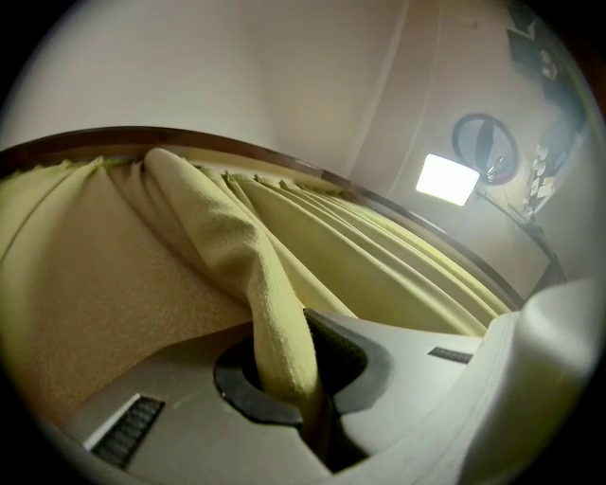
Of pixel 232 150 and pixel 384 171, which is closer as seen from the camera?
pixel 232 150

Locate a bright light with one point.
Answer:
[447, 179]

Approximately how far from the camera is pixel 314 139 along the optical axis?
1213 millimetres

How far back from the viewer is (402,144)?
3.931ft

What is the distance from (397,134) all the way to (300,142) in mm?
1124

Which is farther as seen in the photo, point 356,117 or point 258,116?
point 356,117

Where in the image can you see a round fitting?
(485,145)

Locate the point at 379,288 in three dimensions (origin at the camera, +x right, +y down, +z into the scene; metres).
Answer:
(0.135, 0.086, 0.225)

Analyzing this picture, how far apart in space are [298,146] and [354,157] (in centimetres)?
86.4

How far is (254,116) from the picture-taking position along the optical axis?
0.835 meters

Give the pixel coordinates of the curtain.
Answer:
(219, 247)

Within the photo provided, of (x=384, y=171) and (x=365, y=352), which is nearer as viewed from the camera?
(x=365, y=352)

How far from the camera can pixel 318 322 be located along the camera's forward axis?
0.083m

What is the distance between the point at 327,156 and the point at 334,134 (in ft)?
0.813

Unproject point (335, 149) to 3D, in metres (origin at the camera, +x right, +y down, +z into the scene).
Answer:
(0.372, -0.992, 1.402)

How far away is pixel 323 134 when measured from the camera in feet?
3.995

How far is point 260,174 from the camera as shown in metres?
0.804

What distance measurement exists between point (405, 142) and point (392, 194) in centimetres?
63.0

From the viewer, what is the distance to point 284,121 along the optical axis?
97.5 cm

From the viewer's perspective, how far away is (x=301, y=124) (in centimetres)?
106.1

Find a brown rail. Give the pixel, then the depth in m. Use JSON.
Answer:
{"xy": [238, 147], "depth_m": 0.619}
